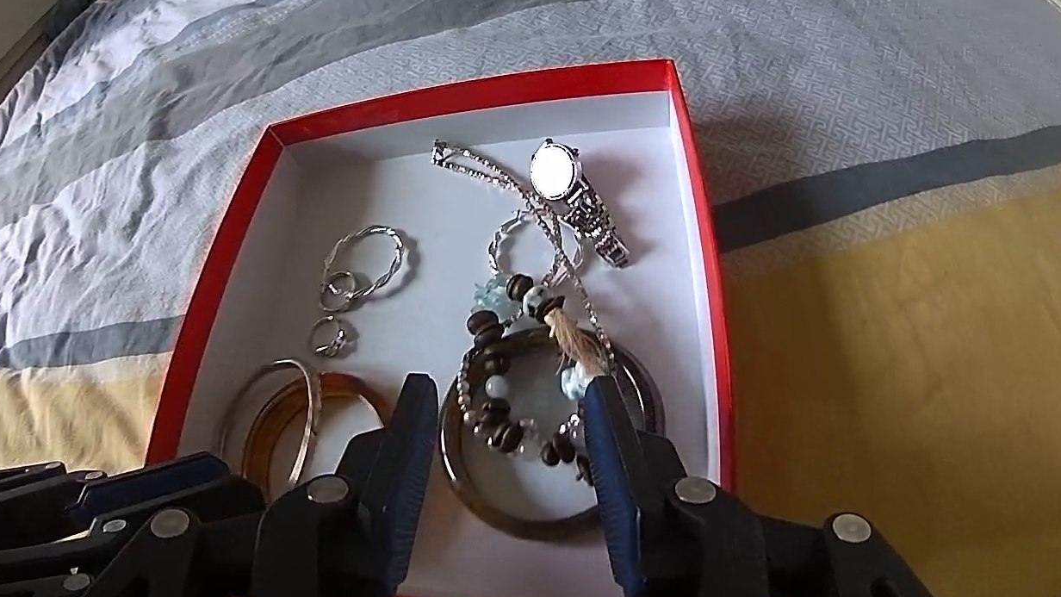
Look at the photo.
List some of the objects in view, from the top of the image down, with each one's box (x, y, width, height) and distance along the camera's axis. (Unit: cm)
silver wristwatch: [530, 139, 100, 129]; 22.0 cm
silver chain bracelet: [431, 140, 181, 218]; 25.4 cm
silver ring: [319, 224, 88, 88]; 22.4 cm
beaded bracelet: [458, 274, 134, 208]; 17.0 cm
dark brown bangle: [439, 328, 224, 213]; 15.9 cm
amber bangle: [240, 373, 152, 123]; 18.8 cm

